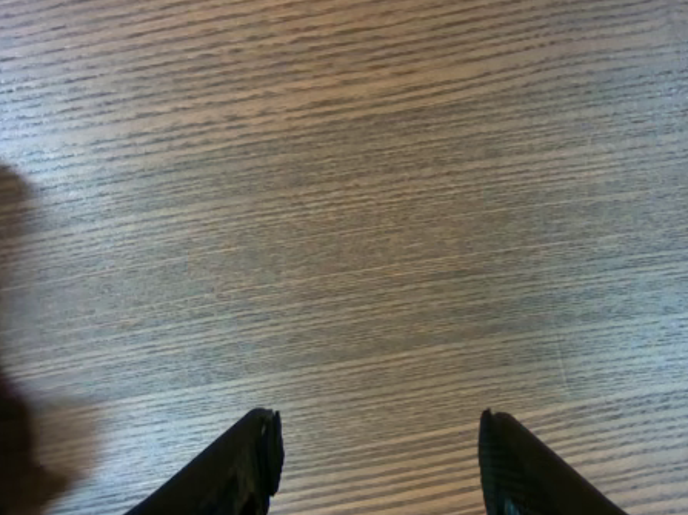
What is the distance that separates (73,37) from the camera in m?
0.15

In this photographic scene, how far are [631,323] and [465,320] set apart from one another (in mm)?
63

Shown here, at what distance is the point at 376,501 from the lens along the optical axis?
0.652 feet

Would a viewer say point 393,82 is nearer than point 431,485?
Yes

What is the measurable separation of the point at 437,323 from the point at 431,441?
49 mm

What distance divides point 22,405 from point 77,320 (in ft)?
0.13

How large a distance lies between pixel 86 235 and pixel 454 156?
0.12 m

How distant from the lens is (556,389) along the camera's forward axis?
0.18m

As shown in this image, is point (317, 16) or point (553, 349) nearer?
point (317, 16)

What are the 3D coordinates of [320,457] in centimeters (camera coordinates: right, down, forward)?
(-0.8, 7.7, 19.3)

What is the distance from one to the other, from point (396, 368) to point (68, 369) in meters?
0.12

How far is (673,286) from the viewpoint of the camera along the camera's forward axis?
173 mm

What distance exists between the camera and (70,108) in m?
0.16

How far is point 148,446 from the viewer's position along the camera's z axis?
192 millimetres

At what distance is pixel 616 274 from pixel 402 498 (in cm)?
12.0

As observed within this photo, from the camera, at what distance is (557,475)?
0.06 m

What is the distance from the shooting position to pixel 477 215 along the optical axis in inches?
6.56

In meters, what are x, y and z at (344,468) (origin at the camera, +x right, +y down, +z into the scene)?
(0.000, 0.082, 0.194)

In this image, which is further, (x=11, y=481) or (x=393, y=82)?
(x=11, y=481)

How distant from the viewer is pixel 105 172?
164 mm

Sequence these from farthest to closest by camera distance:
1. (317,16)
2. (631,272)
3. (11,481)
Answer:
(11,481) → (631,272) → (317,16)

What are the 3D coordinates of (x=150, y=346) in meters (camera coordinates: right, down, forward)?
(-0.068, 0.031, 0.181)

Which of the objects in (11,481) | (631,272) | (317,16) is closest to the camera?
(317,16)
